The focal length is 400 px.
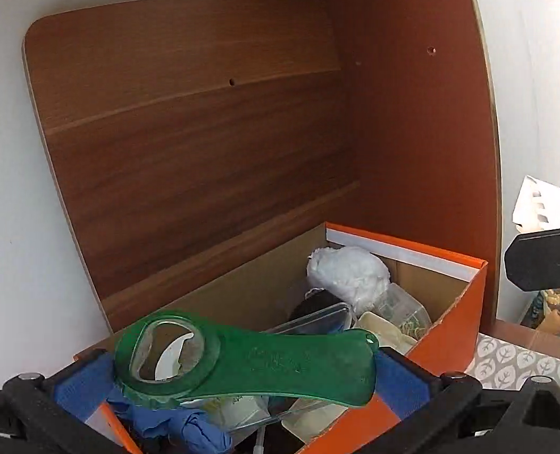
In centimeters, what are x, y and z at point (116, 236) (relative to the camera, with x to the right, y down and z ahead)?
(-11.1, 0.5, 25.7)

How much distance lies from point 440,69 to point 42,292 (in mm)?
368

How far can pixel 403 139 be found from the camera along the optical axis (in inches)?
14.89

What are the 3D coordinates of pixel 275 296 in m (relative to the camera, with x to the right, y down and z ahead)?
(-0.003, 0.061, 0.347)

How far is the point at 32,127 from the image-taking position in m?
0.22

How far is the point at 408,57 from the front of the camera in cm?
33.9

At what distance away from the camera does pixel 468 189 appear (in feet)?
1.12

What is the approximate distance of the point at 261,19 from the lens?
0.32m

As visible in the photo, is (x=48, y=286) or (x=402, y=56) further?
(x=402, y=56)

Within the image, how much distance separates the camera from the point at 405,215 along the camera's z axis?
407mm

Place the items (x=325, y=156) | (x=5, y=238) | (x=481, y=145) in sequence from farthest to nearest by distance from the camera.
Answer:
(x=325, y=156)
(x=481, y=145)
(x=5, y=238)

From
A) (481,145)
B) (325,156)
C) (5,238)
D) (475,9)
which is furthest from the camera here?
(325,156)

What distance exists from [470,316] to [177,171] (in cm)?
24.2

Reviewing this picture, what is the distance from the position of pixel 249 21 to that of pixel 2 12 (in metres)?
0.20

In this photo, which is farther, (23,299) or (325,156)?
(325,156)

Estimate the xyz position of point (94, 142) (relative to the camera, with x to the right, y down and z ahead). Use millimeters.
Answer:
(-120, -58, 240)

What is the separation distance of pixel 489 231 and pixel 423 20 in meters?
0.20

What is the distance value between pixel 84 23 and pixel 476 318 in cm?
36.1

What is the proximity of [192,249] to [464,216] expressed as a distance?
0.25 m

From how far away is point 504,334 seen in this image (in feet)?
1.12

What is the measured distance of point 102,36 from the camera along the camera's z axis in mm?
231

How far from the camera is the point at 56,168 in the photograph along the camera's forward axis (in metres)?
0.22

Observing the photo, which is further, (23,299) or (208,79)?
(208,79)
